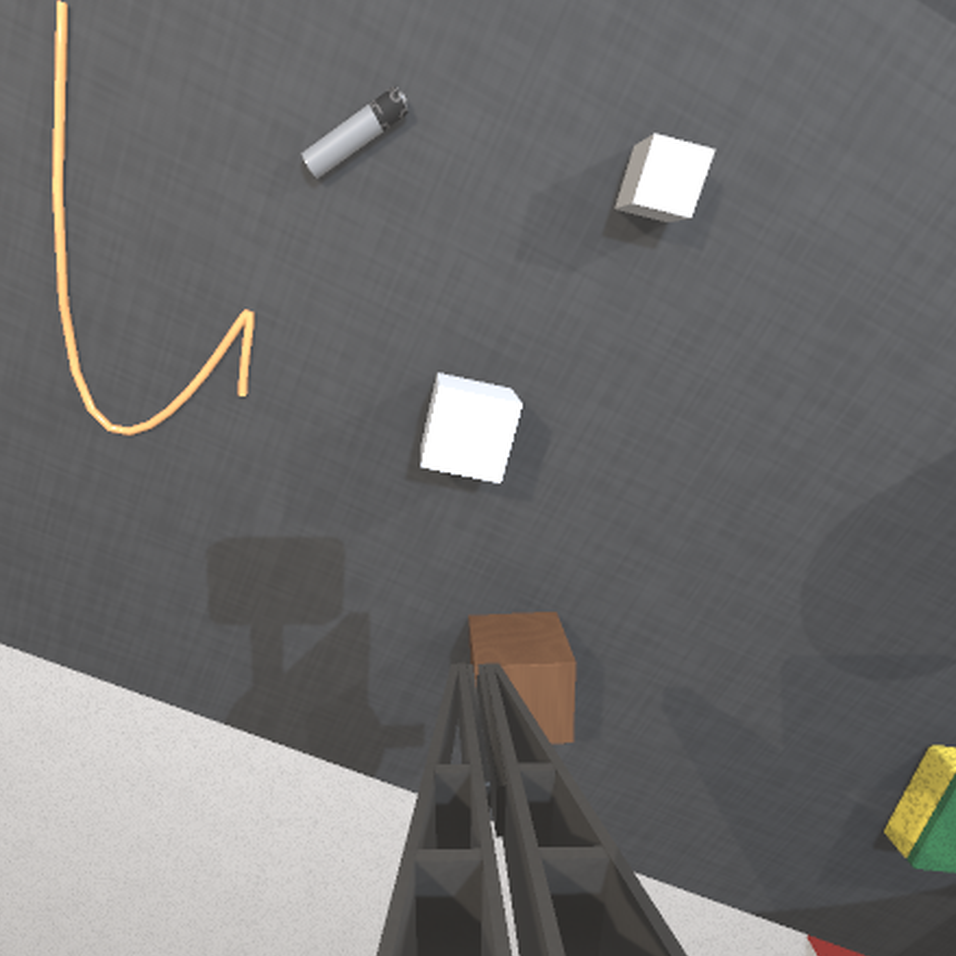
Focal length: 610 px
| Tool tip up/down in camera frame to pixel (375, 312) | up |
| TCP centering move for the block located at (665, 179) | 3 inches right and 4 inches up |
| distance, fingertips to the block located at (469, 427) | 6 inches |
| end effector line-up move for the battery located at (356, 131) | 1 inch left and 5 inches up |
